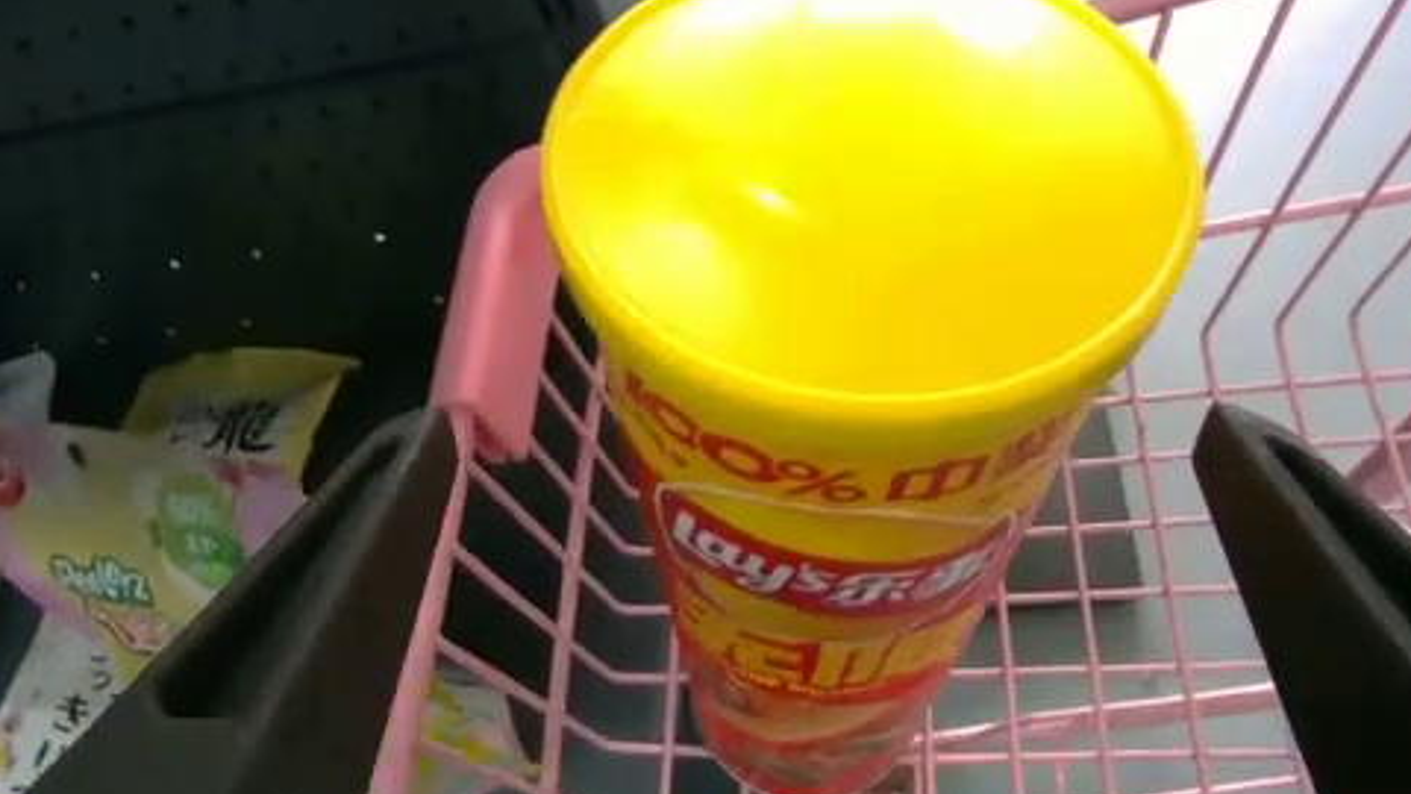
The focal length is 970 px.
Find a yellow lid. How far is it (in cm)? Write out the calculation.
Location: (871, 163)
Endpoints: (545, 182), (1200, 182)
Size in pixels = 1200 − 545 = 655 px
Actual size ≈ 7.1 cm
Distance = focal length × actual size / size in pixels = 970 × 7.1 / 655 = 10.5 cm
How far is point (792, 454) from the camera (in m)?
0.100
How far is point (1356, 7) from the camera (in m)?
1.102
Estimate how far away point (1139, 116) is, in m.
0.110
